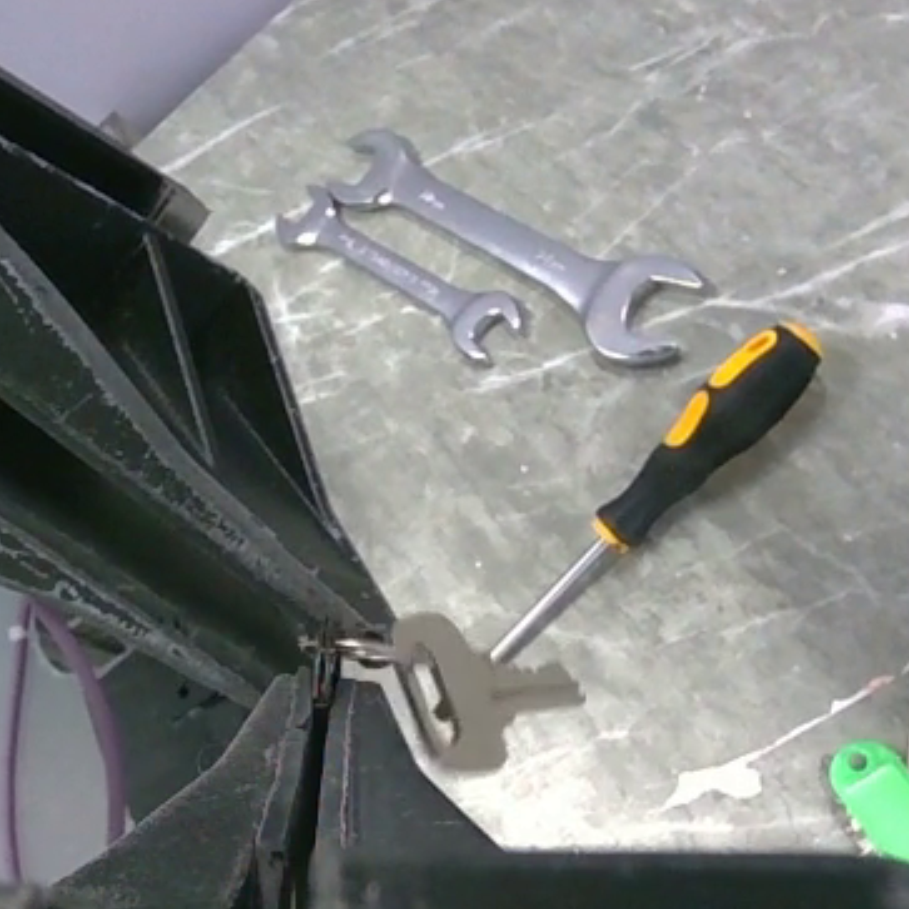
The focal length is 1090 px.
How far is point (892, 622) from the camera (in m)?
0.365
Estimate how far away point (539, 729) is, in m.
0.419
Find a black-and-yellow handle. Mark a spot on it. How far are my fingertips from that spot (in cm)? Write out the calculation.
Where the fingertips would meet: at (333, 705), depth ≈ 14.9 cm
Black-and-yellow handle: at (757, 384), depth ≈ 38.5 cm
Forward = object depth − fingertip depth = 38.5 − 14.9 = 23.6 cm
Right of the fingertips ≈ 14.2 cm
Down from the fingertips ≈ -8.4 cm
Distance = √(forward² + right² + down²) = √(23.6² + 14.2² + (-8.4)²) = 28.8 cm
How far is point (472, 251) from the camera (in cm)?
50.5
